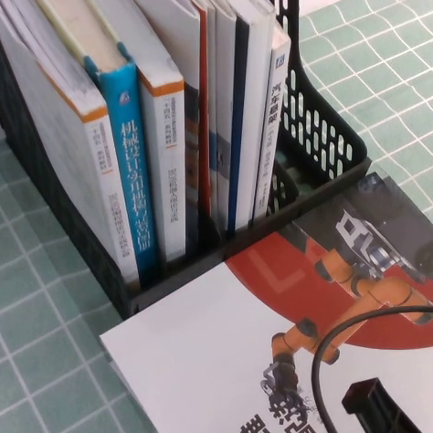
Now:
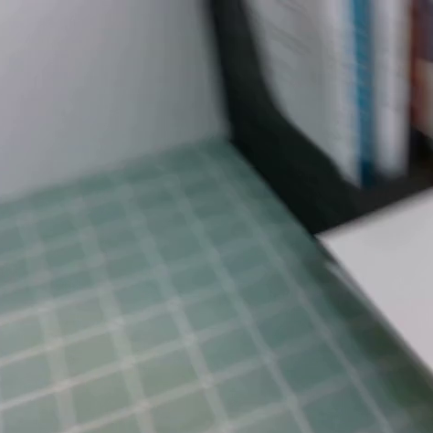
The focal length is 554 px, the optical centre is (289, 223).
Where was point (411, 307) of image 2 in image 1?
[187, 414]
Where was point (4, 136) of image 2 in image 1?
out of view
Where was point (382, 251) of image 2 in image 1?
[163, 346]
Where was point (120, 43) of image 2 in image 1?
out of view
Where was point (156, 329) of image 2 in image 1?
out of view
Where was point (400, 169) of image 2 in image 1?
[181, 252]
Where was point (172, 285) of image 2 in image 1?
out of view
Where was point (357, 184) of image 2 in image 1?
[137, 277]
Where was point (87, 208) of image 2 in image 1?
out of view
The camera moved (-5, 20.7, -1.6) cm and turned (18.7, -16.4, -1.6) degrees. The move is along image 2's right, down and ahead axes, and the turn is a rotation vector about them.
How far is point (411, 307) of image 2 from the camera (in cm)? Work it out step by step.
Same point in image 1: (187, 414)
Lens distortion: small
Corrected for the turn = (187, 414) rotated by (-18.7, 16.4, 1.6) degrees = (335, 646)
Parallax in y = 646 - 307 = 339 px
Pixels from centre = 646 - 223 = 423 px
Depth = (focal length · move down - pixels from centre · move ahead) / parallax = (554 · 20.7 - 423 · (-1.6)) / 339 = (11467.8 - (-676.8)) / 339 = 12144.6 / 339 = 35.8 cm
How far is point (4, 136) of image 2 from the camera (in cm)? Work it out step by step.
Same point in image 1: out of view, so can't triangulate
Depth by eye ≈ 53.7 cm
